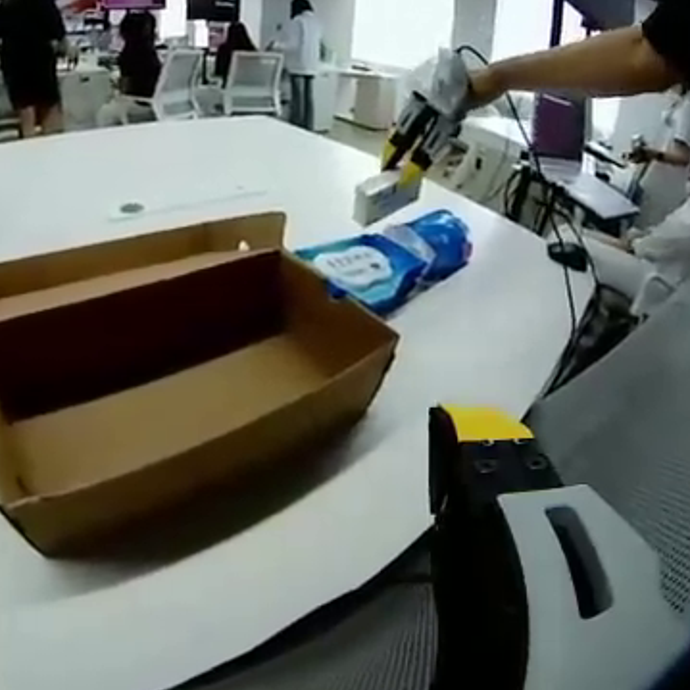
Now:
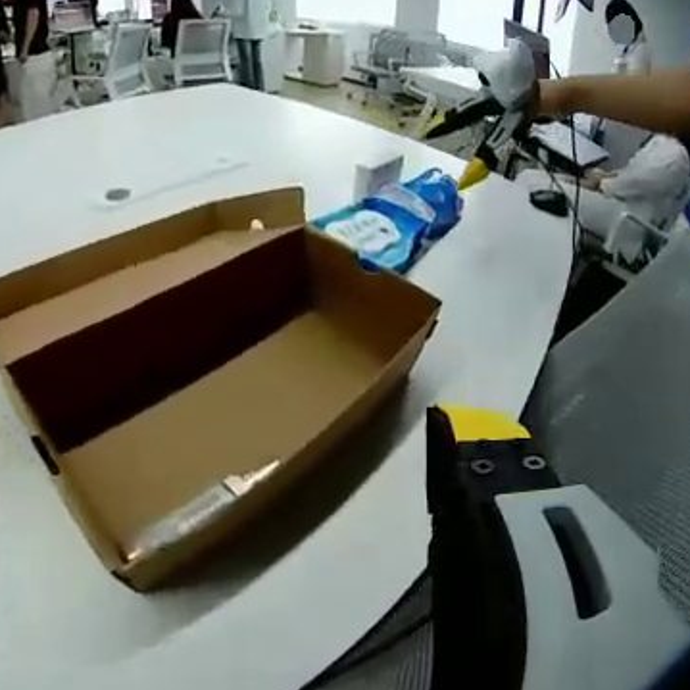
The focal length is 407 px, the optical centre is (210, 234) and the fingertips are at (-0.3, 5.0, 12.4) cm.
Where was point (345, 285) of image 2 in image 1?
[309, 309]
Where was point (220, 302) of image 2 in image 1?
[185, 309]
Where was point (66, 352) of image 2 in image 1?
[33, 328]
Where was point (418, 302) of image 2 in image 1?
[374, 332]
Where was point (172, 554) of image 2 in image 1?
[58, 510]
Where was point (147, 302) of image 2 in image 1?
[111, 296]
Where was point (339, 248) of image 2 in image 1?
[311, 274]
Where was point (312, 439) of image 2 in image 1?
[215, 435]
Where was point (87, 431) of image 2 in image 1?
[44, 404]
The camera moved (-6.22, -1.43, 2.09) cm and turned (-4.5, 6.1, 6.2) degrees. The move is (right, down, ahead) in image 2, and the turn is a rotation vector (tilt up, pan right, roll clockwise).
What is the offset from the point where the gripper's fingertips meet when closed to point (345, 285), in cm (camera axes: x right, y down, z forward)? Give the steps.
Match in image 1: (309, 309)
Lens distortion: small
With the camera's turn undone = (309, 309) rotated by (4.5, -6.1, -6.2) degrees = (269, 267)
Shift in x = 269 − 345 = -76 px
Pixels from centre = 269 − 210 = 59 px
Depth = (focal length × move right − pixels from centre × move ahead) / shift = (407 × (-6.22) − 59 × 2.09) / (-76) = (-2531.54 − 123.31) / (-76) = -2654.85 / (-76) = 34.9 cm
Right of the camera ≈ 12.1 cm
Down from the camera ≈ 4.6 cm
From the fingertips = (right, down, depth) − fingertips = (12.1, 4.6, 34.9) − (-0.3, 5.0, 12.4) = (12.4, -0.4, 22.5) cm
Would the fingertips close on that exact spot? no
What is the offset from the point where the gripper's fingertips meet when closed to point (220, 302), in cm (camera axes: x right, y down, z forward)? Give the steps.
Match in image 1: (185, 309)
Lens distortion: small
With the camera's turn undone = (185, 309) rotated by (4.5, -6.1, -6.2) degrees = (148, 282)
Shift in x = 148 − 220 = -72 px
Pixels from centre = 148 − 210 = -62 px
Depth = (focal length × move right − pixels from centre × move ahead) / shift = (407 × (-6.22) − (-62) × 2.09) / (-72) = (-2531.54 − (-129.58)) / (-72) = -2401.96 / (-72) = 33.4 cm
Right of the camera = (x − centre x) × depth / focal length = (220 − 210) × 33.4 / 407 = 0.8 cm
Down from the camera = (y − centre y) × depth / focal length = (302 − 234) × 33.4 / 407 = 5.6 cm
From the fingertips = (right, down, depth) − fingertips = (0.8, 5.6, 33.4) − (-0.3, 5.0, 12.4) = (1.1, 0.6, 21.0) cm
Would the fingertips close on that exact spot? no
